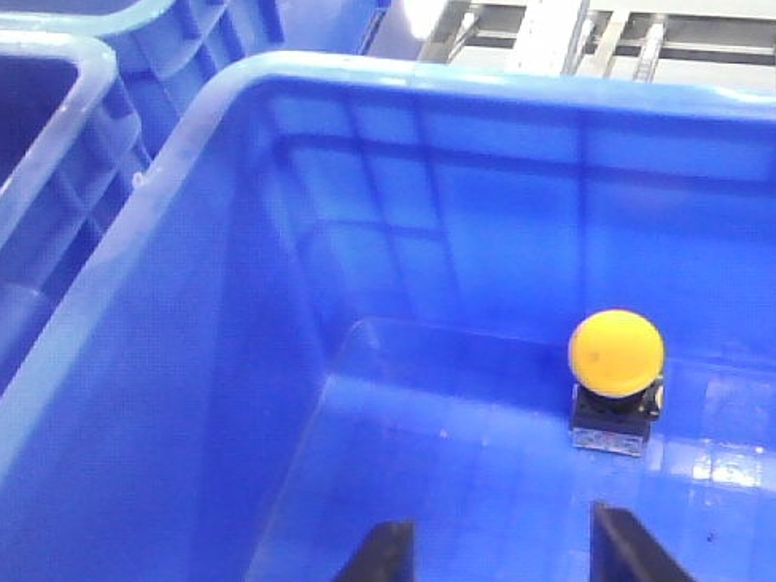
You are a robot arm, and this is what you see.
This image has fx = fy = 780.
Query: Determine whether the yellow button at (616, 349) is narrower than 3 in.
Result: Yep
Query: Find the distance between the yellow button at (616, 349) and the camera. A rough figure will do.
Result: 31 cm
